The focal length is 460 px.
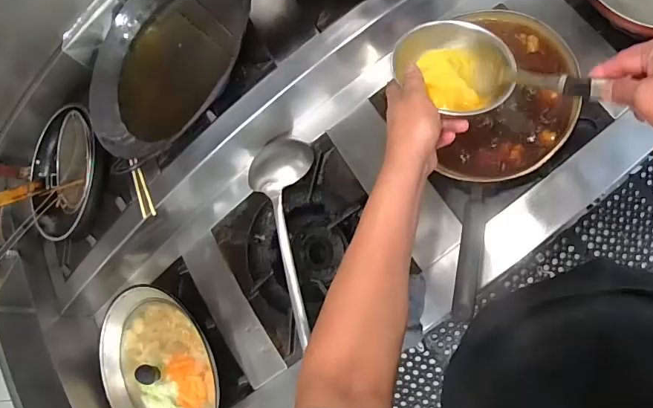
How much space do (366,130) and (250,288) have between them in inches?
14.00

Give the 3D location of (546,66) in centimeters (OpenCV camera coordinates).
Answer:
(32.0, -20.5, 59.7)

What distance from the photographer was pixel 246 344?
0.82m

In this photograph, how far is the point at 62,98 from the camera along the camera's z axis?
0.92 m

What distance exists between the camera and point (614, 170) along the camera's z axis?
25.09 inches

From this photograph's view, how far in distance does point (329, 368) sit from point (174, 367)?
1.801 ft

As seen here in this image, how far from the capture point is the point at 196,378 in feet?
2.61

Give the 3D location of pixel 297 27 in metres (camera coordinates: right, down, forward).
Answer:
(-0.065, -0.314, 0.790)

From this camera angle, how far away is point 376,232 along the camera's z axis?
440mm

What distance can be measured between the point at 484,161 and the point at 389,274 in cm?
28.6

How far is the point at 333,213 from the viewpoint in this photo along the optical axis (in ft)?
2.70

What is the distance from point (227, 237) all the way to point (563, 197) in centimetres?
60.5

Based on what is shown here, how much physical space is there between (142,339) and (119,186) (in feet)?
0.98

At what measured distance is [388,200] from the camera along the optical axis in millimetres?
449

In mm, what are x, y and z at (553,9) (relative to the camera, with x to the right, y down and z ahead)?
(390, -349, 686)

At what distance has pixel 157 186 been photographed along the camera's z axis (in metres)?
0.85

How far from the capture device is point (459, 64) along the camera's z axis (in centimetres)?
57.6

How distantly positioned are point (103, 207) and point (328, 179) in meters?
0.48
